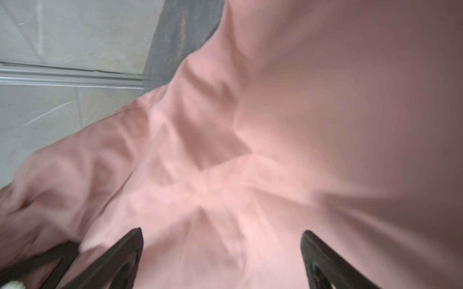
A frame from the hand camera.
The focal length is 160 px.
**How far forward must the end effector still travel before its fingertips draw level with the orange cloth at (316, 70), in inches?**
~1.8 inches

**wrist camera vertical offset from the gripper axis to the orange cloth
I need it in inches.**
up 3.2 inches

**does the gripper need to shift right to line up with the orange cloth
(yes/no)**
yes

